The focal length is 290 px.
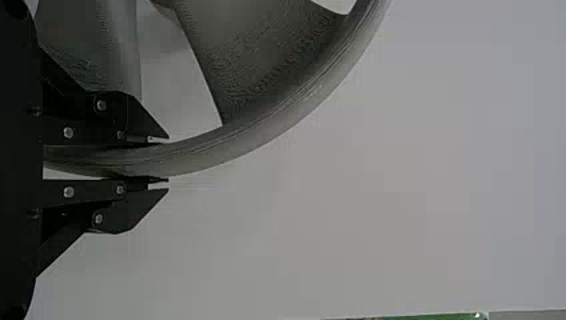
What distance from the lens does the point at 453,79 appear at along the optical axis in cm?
27.5

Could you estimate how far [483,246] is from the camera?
26.5 centimetres

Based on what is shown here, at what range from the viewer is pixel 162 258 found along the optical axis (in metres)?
0.270

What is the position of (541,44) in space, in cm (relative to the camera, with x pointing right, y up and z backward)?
(24.8, 11.4, -27.6)

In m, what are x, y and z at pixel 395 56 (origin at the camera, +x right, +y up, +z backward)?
(0.108, 0.103, -0.278)

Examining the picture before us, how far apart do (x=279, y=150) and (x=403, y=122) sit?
0.398 ft

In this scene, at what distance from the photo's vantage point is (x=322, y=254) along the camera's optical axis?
0.878ft

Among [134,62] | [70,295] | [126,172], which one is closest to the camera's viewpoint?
[126,172]

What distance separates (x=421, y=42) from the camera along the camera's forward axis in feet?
0.913

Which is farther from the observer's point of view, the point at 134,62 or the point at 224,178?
the point at 224,178

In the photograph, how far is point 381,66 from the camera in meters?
0.278

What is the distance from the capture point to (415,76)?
0.277 m

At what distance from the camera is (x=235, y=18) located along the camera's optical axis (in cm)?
14.4

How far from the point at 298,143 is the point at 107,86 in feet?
0.547

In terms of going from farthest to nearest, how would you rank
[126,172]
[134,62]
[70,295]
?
[70,295], [134,62], [126,172]

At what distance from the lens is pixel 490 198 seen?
10.52 inches

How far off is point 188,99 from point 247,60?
0.502 feet

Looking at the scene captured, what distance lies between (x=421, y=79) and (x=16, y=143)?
0.295 metres

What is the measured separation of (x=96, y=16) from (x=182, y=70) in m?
0.143

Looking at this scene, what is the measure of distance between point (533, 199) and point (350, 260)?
18.0 centimetres

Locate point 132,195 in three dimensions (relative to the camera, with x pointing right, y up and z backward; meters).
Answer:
(-0.065, -0.014, -0.123)

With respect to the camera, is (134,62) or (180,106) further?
(180,106)
